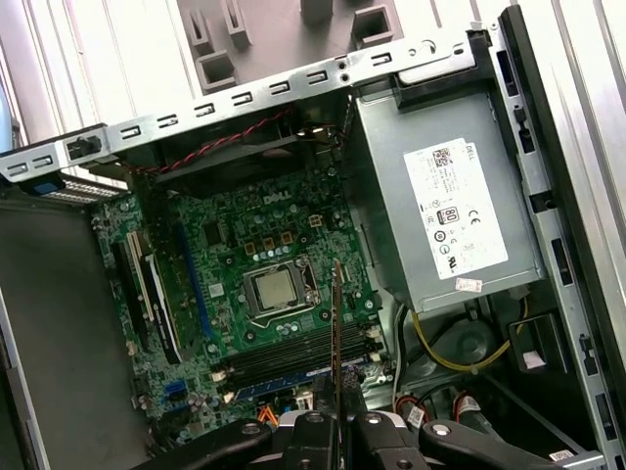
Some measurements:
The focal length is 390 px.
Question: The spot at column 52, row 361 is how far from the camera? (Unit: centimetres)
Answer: 27.9 centimeters

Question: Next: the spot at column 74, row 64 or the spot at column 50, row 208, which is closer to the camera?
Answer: the spot at column 50, row 208

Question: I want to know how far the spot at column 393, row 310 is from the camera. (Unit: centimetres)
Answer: 37.7 centimeters

